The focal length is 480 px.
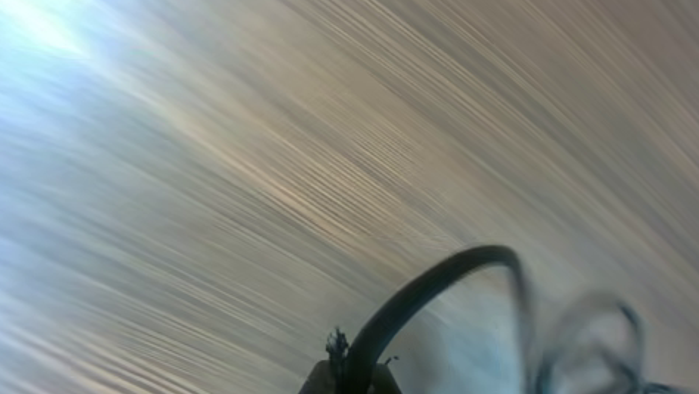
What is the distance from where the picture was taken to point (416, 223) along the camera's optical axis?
319mm

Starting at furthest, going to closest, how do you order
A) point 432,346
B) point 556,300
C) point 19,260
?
point 556,300 > point 432,346 > point 19,260

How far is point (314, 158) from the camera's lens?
0.972ft

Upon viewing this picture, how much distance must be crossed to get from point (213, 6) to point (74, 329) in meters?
0.20

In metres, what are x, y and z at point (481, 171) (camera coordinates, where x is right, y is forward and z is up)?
(0.091, 0.330, 0.017)

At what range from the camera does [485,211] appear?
1.095 ft

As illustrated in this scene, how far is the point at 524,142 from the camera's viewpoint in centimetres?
33.8

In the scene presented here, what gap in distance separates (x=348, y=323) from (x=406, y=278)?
4.9 cm

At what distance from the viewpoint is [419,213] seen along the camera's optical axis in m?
0.32

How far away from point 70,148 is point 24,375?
0.13 m

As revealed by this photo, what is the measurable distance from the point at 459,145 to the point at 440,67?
0.05m

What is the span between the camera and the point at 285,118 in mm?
289

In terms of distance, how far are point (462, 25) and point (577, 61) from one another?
3.74 inches

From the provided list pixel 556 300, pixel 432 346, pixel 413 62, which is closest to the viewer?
pixel 413 62

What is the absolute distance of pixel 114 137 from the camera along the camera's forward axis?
26.4 cm

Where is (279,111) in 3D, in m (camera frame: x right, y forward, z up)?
(-0.042, 0.288, 0.051)

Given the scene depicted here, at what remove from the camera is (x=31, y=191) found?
254 mm

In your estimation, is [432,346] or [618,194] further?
[618,194]

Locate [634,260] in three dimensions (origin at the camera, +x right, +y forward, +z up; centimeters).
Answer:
(22.9, 37.7, -5.1)

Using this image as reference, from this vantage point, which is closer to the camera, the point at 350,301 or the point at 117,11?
the point at 117,11

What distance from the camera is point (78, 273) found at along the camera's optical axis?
10.41 inches

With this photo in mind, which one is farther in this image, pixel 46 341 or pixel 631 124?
pixel 631 124
